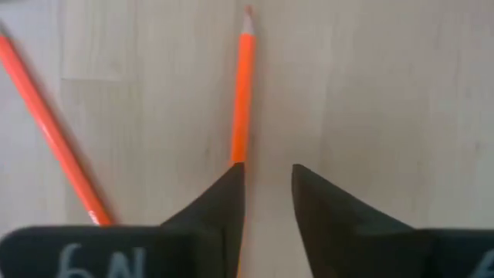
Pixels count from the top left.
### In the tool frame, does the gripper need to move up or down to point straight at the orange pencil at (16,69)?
up

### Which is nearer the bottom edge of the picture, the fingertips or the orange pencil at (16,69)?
the fingertips

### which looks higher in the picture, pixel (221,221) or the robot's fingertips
the robot's fingertips

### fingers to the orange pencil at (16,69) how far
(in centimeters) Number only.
14.9

